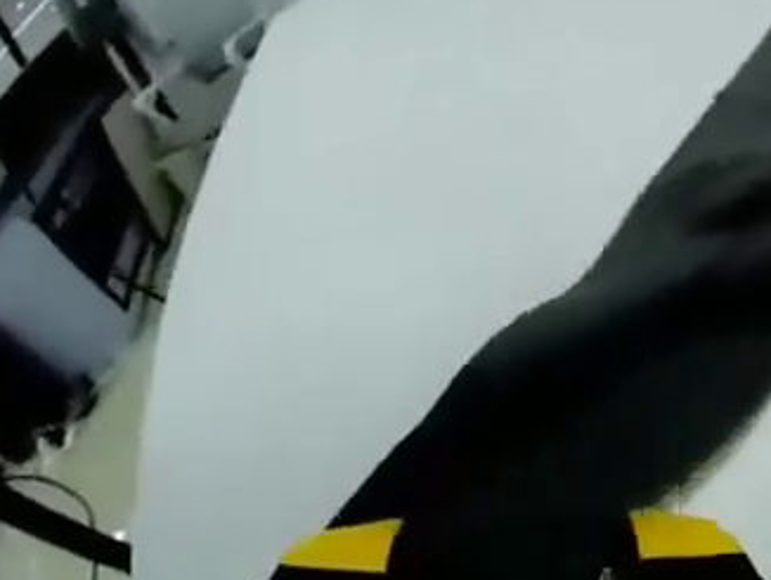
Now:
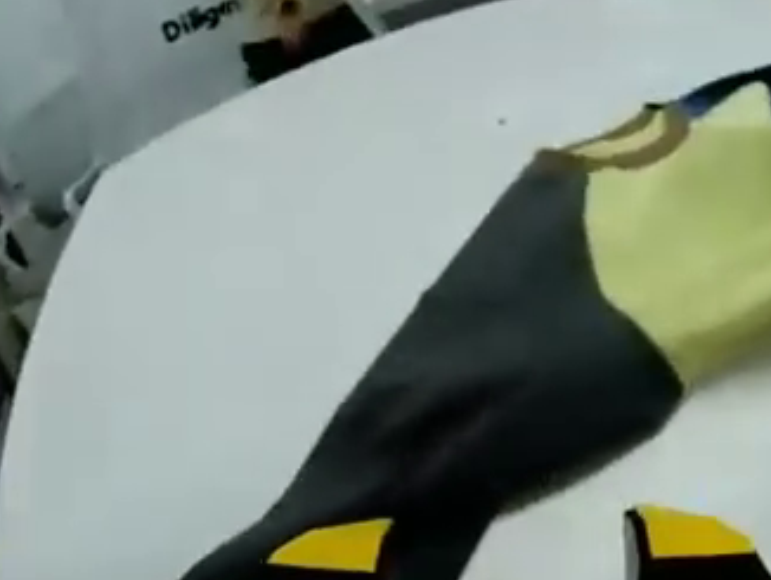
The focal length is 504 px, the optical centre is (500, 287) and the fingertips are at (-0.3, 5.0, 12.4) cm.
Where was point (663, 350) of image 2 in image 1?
out of view
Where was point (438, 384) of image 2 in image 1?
[763, 162]
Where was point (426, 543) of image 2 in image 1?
[740, 330]
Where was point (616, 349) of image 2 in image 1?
out of view
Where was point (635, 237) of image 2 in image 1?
out of view
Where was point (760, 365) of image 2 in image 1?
out of view
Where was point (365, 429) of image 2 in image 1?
[683, 203]
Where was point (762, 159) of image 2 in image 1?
out of view
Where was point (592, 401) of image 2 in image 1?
out of view
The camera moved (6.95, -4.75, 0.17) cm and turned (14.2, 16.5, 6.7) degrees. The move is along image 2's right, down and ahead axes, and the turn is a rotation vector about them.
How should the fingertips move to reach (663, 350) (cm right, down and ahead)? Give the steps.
In image 1: out of view, so can't triangulate
Depth by eye: about 18.8 cm
Right of the camera: about 6.3 cm
Down from the camera: about 2.5 cm
From the fingertips = (right, down, depth) - fingertips = (6.3, 2.5, 18.8) - (-0.3, 5.0, 12.4) = (6.6, -2.5, 6.4) cm
Would closing now pinch that exact spot? no
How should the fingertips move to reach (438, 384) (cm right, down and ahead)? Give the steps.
In image 1: (763, 162)
Lens distortion: too large to triangulate
Depth by eye: about 19.8 cm
Right of the camera = (x - centre x) * depth / focal length = (438 - 500) * 19.8 / 504 = -2.4 cm
Down from the camera = (y - centre y) * depth / focal length = (384 - 287) * 19.8 / 504 = 3.8 cm
From the fingertips = (right, down, depth) - fingertips = (-2.4, 3.8, 19.8) - (-0.3, 5.0, 12.4) = (-2.1, -1.2, 7.4) cm
Would closing now pinch that exact spot? no
